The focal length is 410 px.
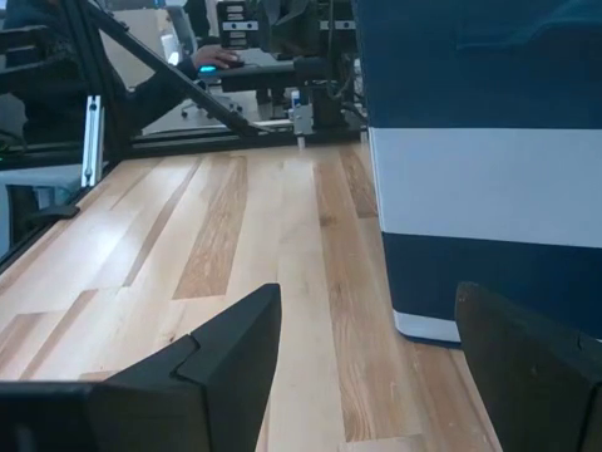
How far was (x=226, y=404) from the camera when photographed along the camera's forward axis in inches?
2.67

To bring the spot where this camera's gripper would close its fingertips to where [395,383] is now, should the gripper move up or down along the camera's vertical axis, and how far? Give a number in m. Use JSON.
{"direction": "down", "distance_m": 0.083}

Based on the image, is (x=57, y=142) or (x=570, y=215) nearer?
(x=570, y=215)

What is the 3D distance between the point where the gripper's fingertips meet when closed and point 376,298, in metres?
0.234

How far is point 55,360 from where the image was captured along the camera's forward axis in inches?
12.16

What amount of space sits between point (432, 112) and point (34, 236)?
18.94 inches

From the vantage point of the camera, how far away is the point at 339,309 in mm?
327

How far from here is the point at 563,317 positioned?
0.764ft

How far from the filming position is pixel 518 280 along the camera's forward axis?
0.231 m

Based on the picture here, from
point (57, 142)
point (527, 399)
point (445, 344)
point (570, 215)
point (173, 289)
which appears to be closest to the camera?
point (527, 399)

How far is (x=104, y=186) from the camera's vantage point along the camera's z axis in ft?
2.026

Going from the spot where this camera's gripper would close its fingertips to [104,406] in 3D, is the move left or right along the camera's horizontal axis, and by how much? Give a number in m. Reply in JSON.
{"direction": "left", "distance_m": 0.036}

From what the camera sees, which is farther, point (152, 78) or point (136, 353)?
point (152, 78)

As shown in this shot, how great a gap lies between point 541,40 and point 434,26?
45mm

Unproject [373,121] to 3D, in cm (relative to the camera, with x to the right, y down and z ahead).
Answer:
(3.7, -5.4, 20.8)

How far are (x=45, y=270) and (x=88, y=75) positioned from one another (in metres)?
0.366

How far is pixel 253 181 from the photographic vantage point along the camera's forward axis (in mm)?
580

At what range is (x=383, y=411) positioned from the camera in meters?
0.242

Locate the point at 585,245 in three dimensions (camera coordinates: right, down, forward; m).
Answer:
(0.152, 0.010, 0.206)

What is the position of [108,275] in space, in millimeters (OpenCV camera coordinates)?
(-185, 48, 403)

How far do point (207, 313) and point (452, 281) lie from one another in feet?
0.647

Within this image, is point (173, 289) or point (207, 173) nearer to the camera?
point (173, 289)

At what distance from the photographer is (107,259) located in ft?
1.417

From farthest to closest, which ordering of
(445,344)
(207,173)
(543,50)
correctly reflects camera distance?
(207,173), (445,344), (543,50)

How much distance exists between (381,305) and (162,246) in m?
0.246

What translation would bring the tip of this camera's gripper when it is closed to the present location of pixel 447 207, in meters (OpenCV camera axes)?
(0.063, -0.029, 0.113)
